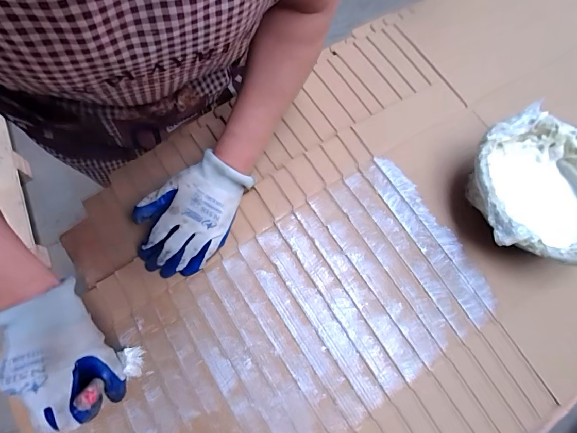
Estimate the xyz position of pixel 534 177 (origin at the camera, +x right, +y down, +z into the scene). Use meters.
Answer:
(0.344, -0.055, 0.504)

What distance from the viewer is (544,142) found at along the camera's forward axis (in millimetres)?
483

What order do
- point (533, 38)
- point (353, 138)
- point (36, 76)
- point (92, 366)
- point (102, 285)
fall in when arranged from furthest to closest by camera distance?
point (533, 38) > point (353, 138) > point (102, 285) > point (92, 366) > point (36, 76)

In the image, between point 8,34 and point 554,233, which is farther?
point 554,233

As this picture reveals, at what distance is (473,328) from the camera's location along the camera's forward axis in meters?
0.43

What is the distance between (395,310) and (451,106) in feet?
1.07

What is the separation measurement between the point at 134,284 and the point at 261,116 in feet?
0.89

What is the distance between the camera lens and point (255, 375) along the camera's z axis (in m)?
0.42

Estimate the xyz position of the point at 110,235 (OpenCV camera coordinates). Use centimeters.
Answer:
(-24.9, 2.7, 49.0)

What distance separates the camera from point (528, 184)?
0.51 m

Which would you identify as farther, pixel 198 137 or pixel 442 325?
pixel 198 137

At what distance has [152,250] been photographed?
1.455 ft

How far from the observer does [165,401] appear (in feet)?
1.37

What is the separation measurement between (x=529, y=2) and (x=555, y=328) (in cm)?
59.0

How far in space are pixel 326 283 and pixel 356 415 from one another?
6.07 inches

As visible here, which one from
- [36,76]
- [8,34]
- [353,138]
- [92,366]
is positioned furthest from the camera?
[353,138]

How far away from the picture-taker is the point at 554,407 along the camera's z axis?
1.374ft

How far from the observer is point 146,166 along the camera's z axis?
52.1cm

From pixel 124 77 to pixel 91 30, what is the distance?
0.206ft

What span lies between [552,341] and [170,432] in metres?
0.47

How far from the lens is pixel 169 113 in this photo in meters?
0.45

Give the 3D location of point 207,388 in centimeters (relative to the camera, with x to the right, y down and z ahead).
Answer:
(-9.7, 20.6, 41.9)

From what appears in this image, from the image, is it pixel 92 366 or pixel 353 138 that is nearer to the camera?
pixel 92 366
